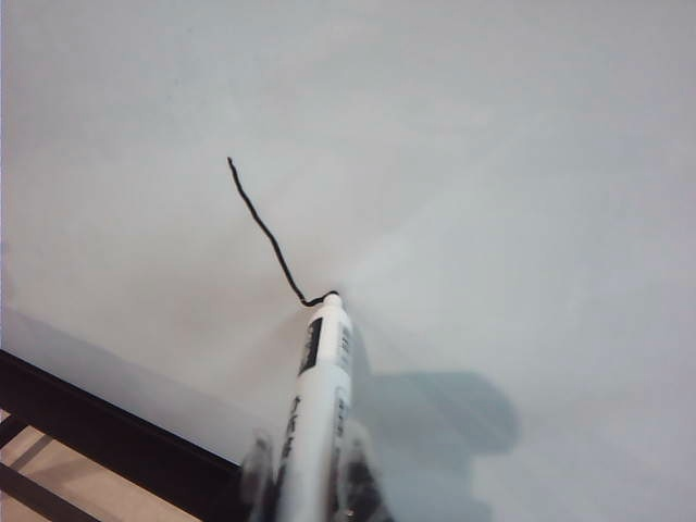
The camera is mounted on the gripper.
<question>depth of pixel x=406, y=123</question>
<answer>approximately 13.4 centimeters</answer>
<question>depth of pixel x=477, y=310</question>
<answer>approximately 15.8 centimeters</answer>
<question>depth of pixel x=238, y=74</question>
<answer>approximately 15.1 centimeters</answer>
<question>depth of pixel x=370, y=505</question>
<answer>approximately 8.1 centimeters</answer>
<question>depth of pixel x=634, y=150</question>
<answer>approximately 11.3 centimeters</answer>
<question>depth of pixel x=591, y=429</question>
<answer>approximately 16.4 centimeters</answer>
